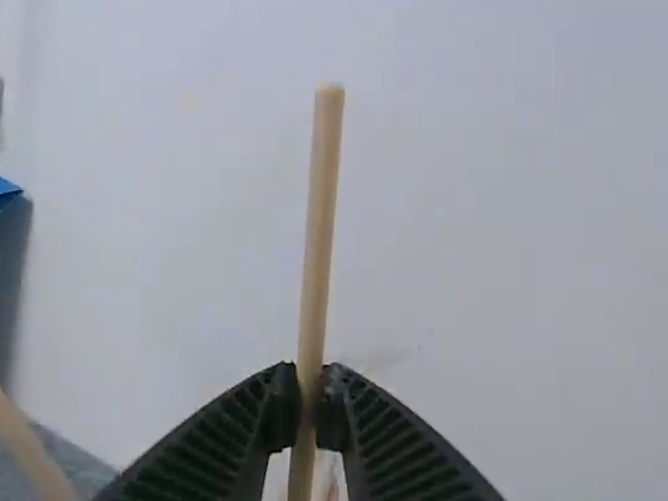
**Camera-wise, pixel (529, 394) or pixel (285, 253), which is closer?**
pixel (529, 394)

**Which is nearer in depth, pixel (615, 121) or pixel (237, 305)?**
pixel (615, 121)

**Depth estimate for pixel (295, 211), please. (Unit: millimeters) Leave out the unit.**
353

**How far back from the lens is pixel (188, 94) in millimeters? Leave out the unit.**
377

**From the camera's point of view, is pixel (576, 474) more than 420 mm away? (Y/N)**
N

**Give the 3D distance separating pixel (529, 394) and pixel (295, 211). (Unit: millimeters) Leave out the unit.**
176

